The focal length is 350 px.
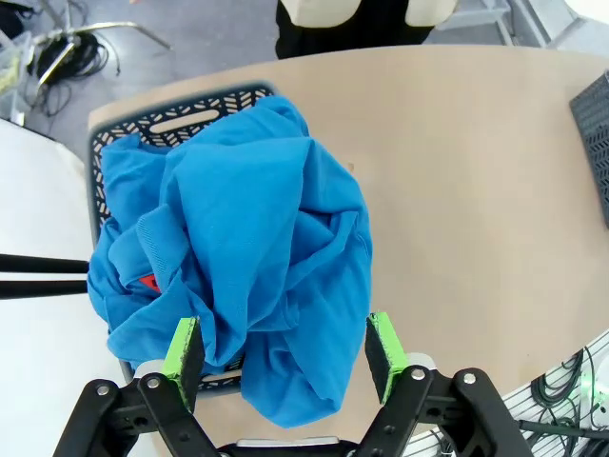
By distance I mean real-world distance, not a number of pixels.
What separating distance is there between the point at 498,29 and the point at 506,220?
182.8 centimetres

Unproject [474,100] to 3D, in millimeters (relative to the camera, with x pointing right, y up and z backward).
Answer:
(280, 215, -495)

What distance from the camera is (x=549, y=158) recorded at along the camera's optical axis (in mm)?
495

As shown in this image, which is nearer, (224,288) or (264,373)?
(224,288)

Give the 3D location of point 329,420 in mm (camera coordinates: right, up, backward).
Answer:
(35, -260, -426)

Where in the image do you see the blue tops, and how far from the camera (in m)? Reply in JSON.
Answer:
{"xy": [232, 239], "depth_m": 0.199}

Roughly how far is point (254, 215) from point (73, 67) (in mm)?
1774

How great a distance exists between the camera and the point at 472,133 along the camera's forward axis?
0.487 meters

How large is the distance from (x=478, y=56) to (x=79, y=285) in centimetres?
79.1

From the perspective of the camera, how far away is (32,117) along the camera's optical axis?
129.1cm

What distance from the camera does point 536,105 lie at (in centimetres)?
50.7

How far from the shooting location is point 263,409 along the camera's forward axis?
0.939 ft

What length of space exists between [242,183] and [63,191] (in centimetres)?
122.4

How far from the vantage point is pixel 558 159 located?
49.7cm

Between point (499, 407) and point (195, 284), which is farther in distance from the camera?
point (195, 284)

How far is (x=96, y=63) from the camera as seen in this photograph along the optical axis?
1.339 meters

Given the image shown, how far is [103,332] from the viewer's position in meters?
0.777

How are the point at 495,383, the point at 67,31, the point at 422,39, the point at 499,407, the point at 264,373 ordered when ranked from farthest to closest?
1. the point at 67,31
2. the point at 422,39
3. the point at 495,383
4. the point at 264,373
5. the point at 499,407
